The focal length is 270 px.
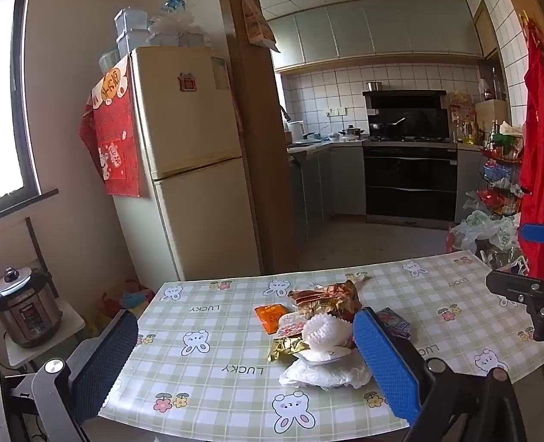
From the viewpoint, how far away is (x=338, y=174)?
2.510 m

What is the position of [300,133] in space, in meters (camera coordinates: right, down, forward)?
(0.319, -0.932, 2.731)

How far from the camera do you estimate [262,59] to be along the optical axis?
1.221 meters

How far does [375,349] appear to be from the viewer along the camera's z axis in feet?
0.294

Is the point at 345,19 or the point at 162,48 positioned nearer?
the point at 162,48

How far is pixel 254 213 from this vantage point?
1.351 meters

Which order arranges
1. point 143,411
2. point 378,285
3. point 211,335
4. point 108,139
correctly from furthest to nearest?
point 108,139
point 378,285
point 211,335
point 143,411

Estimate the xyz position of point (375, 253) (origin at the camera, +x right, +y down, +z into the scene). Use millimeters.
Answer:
(809, 244, 1953)

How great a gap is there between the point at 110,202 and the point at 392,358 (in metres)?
1.504

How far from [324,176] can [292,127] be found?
79.6 cm

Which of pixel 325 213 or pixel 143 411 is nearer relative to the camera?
pixel 143 411

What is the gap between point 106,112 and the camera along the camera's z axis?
906 millimetres

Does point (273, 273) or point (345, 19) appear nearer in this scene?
point (273, 273)

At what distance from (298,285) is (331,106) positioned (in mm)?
2579

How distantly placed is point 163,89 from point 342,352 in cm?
95.1

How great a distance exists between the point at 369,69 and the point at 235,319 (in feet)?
9.375

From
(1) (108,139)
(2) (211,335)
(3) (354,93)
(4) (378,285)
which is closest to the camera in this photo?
(2) (211,335)

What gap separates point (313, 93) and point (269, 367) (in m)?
3.000

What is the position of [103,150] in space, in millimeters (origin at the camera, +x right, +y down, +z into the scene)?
(-748, -332, 998)

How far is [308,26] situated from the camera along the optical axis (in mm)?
2249

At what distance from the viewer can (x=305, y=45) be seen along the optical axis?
2.359 meters

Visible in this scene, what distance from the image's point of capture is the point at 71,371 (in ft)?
0.194

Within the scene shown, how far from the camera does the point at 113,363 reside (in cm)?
7.8
